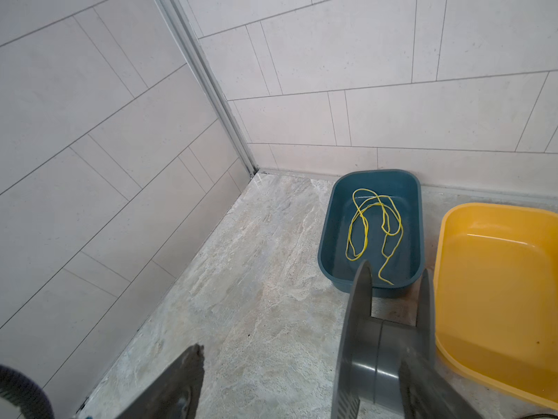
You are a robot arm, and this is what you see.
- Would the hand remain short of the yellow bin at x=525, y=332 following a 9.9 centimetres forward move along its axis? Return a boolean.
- True
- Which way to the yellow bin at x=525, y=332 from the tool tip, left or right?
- Right.
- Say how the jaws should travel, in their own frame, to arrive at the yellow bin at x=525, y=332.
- Right by 30.7 centimetres / down by 17.2 centimetres / forward by 15.5 centimetres.
